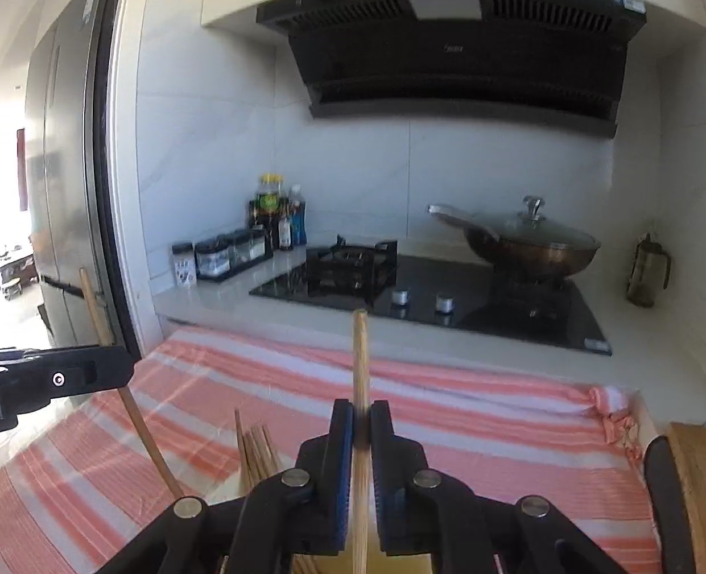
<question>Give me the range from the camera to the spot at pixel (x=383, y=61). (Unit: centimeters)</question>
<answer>Approximately 77.5 centimetres.</answer>
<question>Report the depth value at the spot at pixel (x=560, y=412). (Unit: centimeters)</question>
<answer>Approximately 42.0 centimetres.</answer>
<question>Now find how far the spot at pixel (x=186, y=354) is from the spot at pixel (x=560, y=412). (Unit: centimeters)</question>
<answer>Approximately 65.2 centimetres.</answer>
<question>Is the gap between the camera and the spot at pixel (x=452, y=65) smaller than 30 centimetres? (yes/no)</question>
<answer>No.</answer>
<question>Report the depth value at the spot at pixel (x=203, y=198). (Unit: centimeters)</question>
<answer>Approximately 88.7 centimetres.</answer>
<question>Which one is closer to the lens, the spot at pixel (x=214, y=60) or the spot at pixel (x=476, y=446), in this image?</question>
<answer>The spot at pixel (x=476, y=446).</answer>
